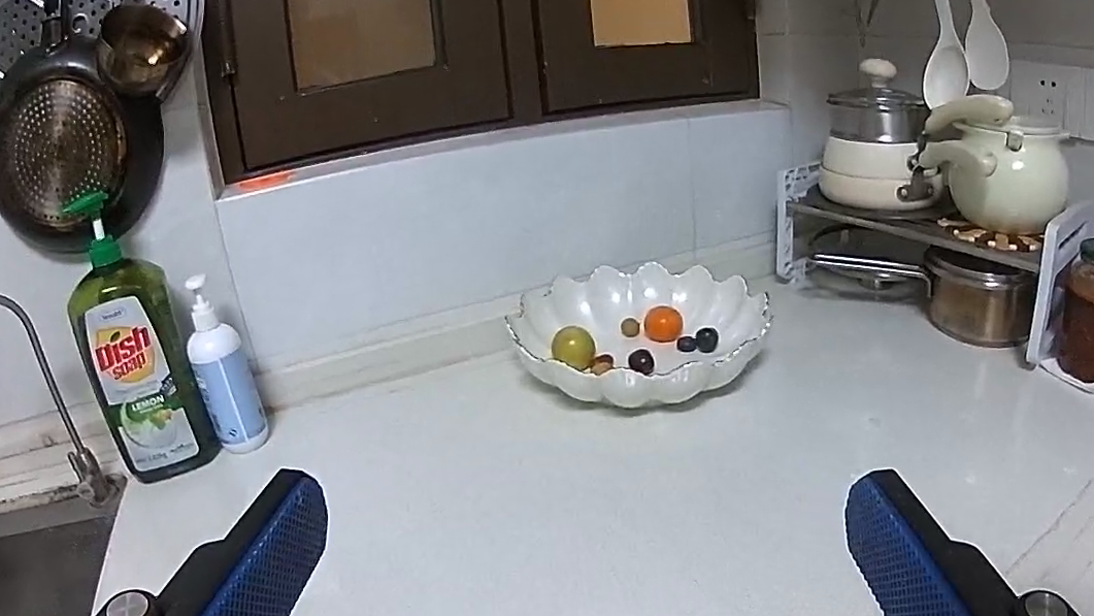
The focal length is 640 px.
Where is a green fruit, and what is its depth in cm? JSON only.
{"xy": [572, 339], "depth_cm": 67.3}
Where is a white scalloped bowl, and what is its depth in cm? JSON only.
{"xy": [612, 297], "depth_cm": 78.4}
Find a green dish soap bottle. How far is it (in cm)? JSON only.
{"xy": [131, 349], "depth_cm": 48.6}
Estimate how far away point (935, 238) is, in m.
0.643
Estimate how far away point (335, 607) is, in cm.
38.9
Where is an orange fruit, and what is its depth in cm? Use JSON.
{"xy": [664, 321], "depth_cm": 72.1}
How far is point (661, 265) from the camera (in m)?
0.794
